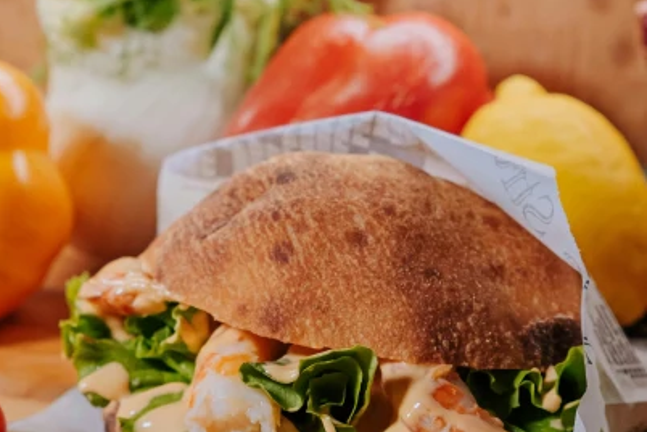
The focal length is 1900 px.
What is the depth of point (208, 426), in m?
0.554
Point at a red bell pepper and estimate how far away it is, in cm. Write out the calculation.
Location: (369, 73)
Edges: (250, 89), (482, 63)
Apparent span = sqrt((482 - 250)**2 + (89 - 63)**2) = 233 px
True span ~ 9.3 cm
Depth = focal length * true span / apparent span = 1900 * 9.3 / 233 = 75.8 cm
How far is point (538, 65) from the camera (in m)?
0.810
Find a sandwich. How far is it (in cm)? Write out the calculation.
Location: (338, 350)
Edges: (63, 326), (585, 379)
Apparent span = sqrt((585 - 63)**2 + (379 - 326)**2) = 525 px
True span ~ 15.6 cm
Depth = focal length * true span / apparent span = 1900 * 15.6 / 525 = 56.5 cm
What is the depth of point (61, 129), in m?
0.796
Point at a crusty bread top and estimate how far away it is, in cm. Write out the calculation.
Location: (372, 265)
Edges: (160, 236), (578, 303)
Apparent span = sqrt((578 - 160)**2 + (303 - 236)**2) = 423 px
True span ~ 12.9 cm
Depth = focal length * true span / apparent span = 1900 * 12.9 / 423 = 57.9 cm
